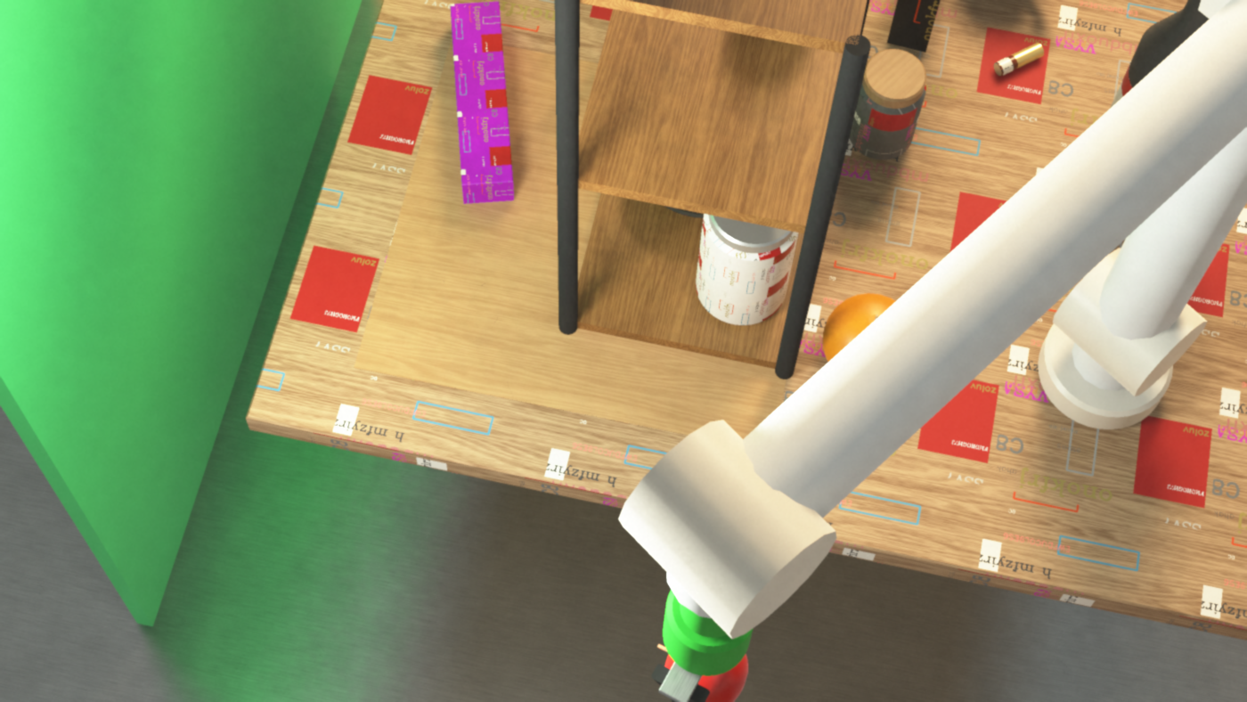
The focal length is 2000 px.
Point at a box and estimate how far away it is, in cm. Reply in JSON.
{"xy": [481, 102], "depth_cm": 188.6}
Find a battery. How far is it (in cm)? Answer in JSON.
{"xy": [1018, 59], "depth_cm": 194.9}
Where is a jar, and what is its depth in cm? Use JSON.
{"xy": [889, 104], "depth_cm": 182.3}
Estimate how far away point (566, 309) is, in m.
1.777
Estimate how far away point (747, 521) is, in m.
1.141
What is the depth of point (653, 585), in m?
2.481
